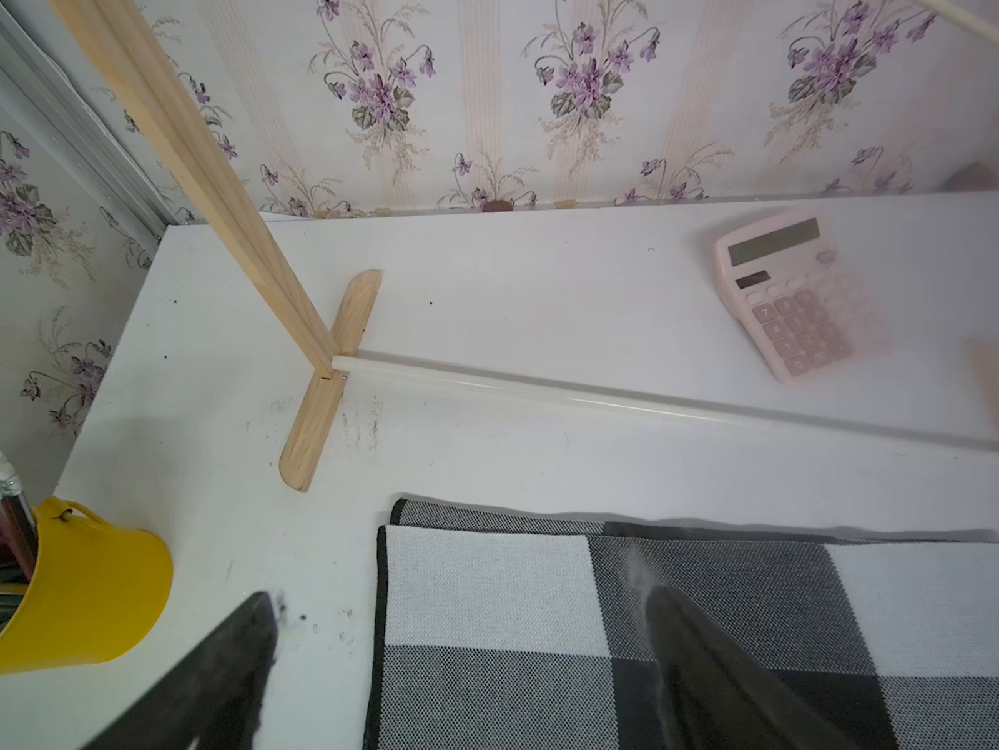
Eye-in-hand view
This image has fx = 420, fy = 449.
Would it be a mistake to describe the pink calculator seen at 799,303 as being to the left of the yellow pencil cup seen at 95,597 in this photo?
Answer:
Yes
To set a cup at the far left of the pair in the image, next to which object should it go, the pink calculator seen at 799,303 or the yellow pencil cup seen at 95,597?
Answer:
The yellow pencil cup
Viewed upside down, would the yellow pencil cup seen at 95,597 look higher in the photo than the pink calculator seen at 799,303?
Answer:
Yes
